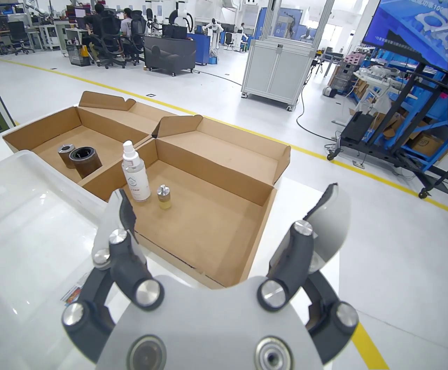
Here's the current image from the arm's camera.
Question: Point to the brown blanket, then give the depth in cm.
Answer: There isn't a brown blanket in this view.

Question: Point to the white spray bottle, then give the depth in cm.
Answer: [135, 175], 31.3 cm

